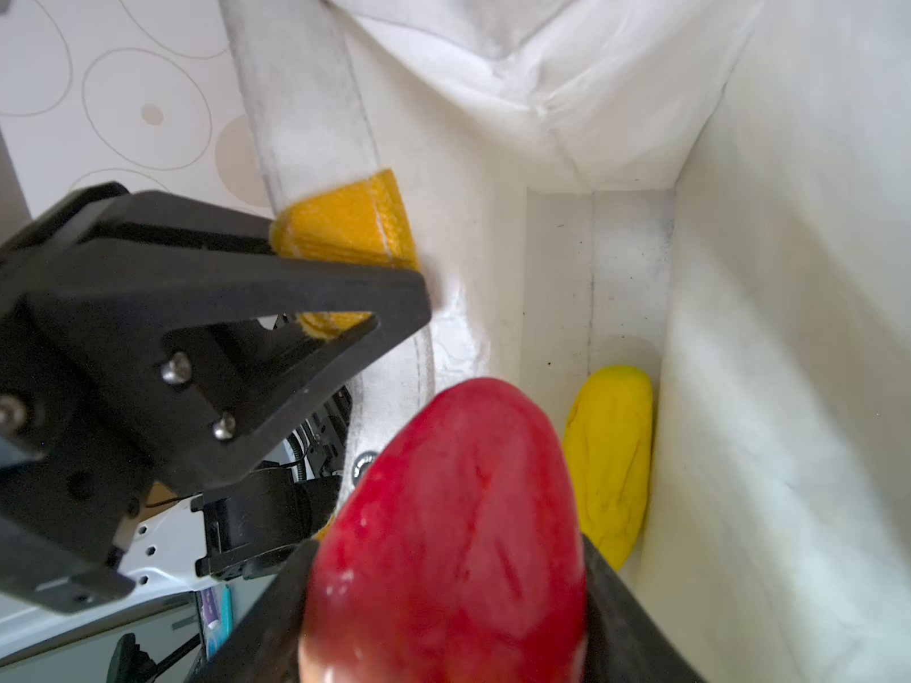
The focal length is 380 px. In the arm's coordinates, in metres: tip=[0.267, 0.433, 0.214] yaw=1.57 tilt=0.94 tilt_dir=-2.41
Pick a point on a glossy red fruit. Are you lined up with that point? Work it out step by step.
Glossy red fruit: at (454, 533)
Spot straight below the gripper: (440, 556)
Offset right in the picture ≈ 0.019 m
Offset up in the picture ≈ 0.012 m
Picture right, in the arm's axes = (cos(yaw), sin(yaw)) = (cos(1.57), sin(1.57)) = (0.001, 1.000)
Picture up, in the arm's axes = (-sin(yaw), cos(yaw)) = (-1.000, 0.001)
Move = offset right * picture right + offset up * picture up = 0.019 * (0.001, 1.000) + 0.012 * (-1.000, 0.001) = (-0.012, 0.019) m
New position = tip + move = (0.267, 0.433) + (-0.012, 0.019) = (0.255, 0.452) m
Length of the move = sqrt((-0.012)^2 + 0.019^2) = 0.022 m
Lined up (within 0.02 m)? 0.022 >= 0.02, so no
